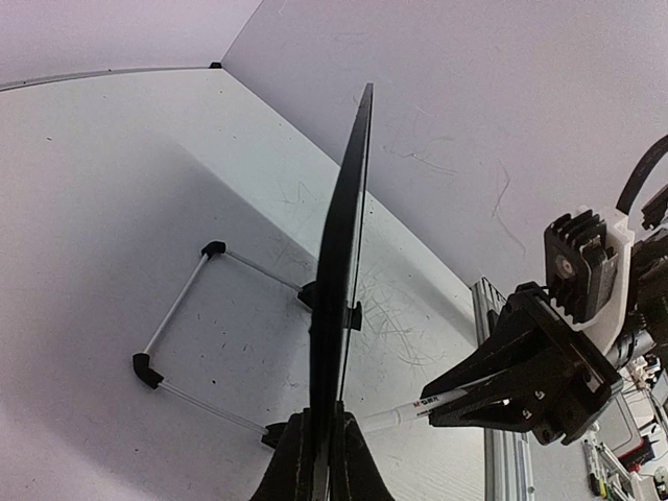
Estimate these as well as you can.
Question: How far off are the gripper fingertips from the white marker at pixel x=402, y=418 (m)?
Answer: 0.098

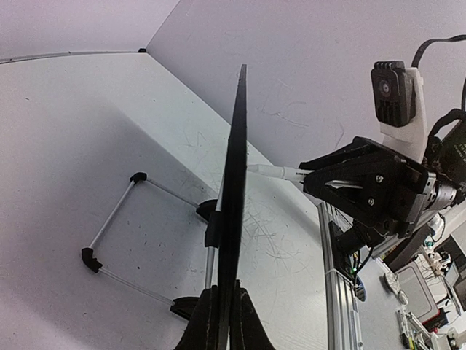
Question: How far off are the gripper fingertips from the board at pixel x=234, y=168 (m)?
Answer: 0.057

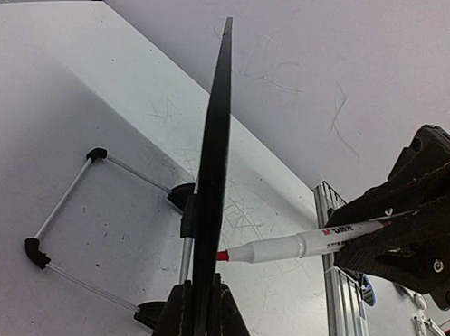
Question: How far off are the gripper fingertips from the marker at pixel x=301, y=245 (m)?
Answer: 0.040

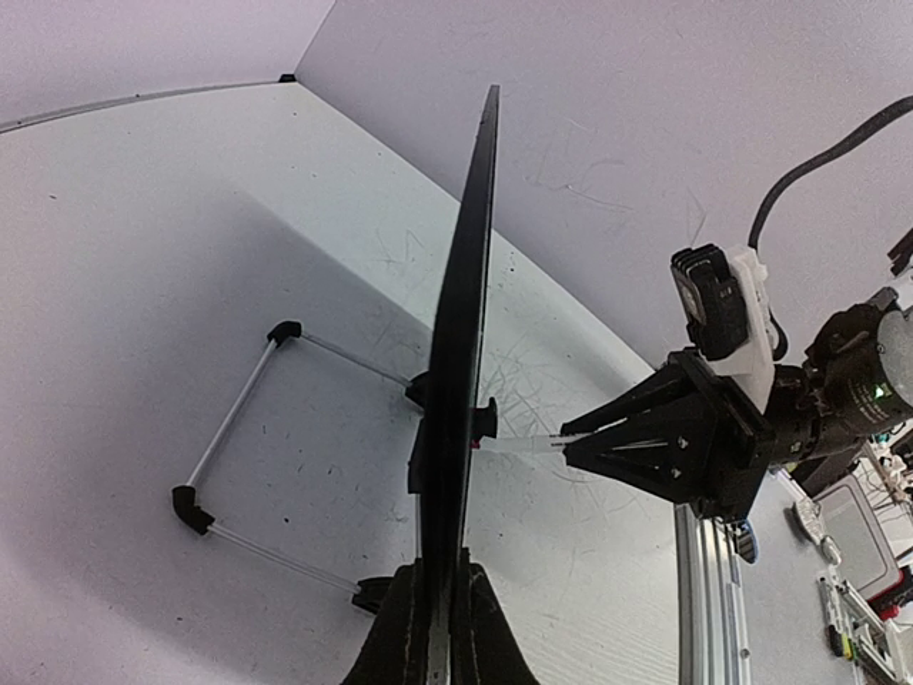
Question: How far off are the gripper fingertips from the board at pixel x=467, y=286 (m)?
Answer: 0.064

